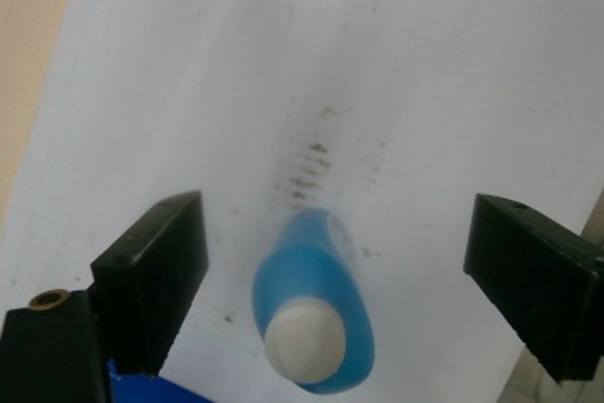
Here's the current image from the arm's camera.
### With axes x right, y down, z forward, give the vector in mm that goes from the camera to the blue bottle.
(4, 42, 146)

